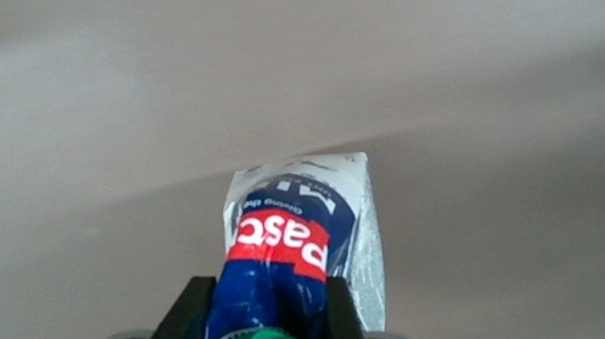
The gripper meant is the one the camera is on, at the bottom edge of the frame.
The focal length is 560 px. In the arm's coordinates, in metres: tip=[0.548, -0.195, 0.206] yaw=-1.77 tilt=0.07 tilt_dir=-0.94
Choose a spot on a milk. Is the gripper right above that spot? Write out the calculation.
Milk: pixel (305, 237)
Spot straight below the gripper: (265, 330)
Gap right in the image ≈ 0.012 m
Gap up in the image ≈ 0.026 m
Image right, in the arm's axes = (cos(yaw), sin(yaw)) = (cos(-1.77), sin(-1.77)) = (-0.198, -0.980)
Image up, in the arm's axes = (-sin(yaw), cos(yaw)) = (0.980, -0.198)
Move = gap right * image right + gap up * image up = 0.012 * (-0.198, -0.980) + 0.026 * (0.980, -0.198) = (0.023, -0.017) m
Goal = tip + move = (0.548, -0.195) + (0.023, -0.017) = (0.571, -0.212) m
Distance to move = sqrt(0.023^2 + (-0.017)^2) = 0.029 m
Lined up (within 0.02 m)? 0.029 >= 0.02, so no
